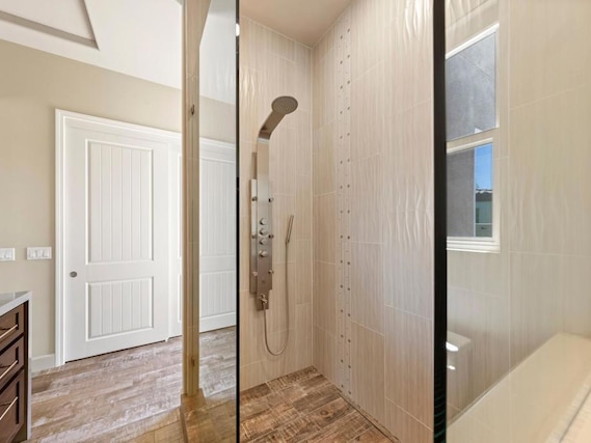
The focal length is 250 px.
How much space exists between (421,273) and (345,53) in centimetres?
154

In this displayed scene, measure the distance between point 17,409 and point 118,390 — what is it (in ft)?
2.18

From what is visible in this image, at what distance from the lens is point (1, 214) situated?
192cm

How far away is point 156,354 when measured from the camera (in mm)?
2379

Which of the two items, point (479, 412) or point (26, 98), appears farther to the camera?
point (26, 98)

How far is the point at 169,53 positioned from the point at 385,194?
7.50 feet

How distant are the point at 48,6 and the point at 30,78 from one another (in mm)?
639

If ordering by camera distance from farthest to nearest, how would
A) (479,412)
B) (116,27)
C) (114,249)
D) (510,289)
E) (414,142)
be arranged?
(114,249)
(116,27)
(414,142)
(510,289)
(479,412)

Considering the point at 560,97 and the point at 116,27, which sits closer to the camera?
the point at 560,97

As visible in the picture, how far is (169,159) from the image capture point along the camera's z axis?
272 cm

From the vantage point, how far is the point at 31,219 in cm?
202

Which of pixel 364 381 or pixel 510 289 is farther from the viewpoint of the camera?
pixel 364 381

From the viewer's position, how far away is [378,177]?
61.0 inches

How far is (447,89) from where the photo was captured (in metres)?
0.42

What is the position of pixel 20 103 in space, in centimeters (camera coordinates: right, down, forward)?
(-230, -99, 199)

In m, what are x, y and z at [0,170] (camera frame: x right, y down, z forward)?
(-2.39, -0.41, 1.92)

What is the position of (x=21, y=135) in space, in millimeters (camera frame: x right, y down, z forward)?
(-2293, -719, 1991)

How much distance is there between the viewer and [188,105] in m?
1.66

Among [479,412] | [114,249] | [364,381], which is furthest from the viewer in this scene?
[114,249]

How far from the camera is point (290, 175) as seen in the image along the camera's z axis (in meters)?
1.98

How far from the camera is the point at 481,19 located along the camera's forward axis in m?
0.56

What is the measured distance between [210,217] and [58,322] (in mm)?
2105

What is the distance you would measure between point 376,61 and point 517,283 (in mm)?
1451
